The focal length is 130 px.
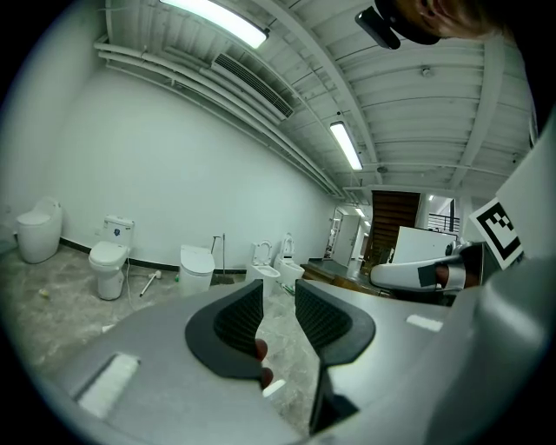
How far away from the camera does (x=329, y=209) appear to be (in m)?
4.03

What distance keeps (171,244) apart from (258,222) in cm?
138.0

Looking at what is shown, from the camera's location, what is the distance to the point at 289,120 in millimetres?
1931

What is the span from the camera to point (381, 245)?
318.4 cm

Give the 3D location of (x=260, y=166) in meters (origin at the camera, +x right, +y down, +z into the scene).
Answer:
(-0.351, -0.981, 2.301)

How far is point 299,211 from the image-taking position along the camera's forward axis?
3022 mm

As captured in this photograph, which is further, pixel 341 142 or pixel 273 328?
pixel 341 142

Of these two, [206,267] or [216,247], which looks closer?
[206,267]

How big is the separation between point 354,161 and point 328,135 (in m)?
0.62

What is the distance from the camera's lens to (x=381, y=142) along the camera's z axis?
5.799 ft

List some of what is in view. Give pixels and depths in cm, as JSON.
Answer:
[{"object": "white wall", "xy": [175, 175], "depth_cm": 142.4}]

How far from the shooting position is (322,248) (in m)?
3.84

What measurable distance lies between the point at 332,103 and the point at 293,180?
1.71 m

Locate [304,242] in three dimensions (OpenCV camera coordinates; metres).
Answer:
(0.629, 0.582, 3.199)

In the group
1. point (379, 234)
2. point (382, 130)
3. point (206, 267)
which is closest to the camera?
point (206, 267)

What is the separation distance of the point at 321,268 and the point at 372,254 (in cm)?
181.1

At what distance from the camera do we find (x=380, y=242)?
10.649ft

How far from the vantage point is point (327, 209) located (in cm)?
394.2
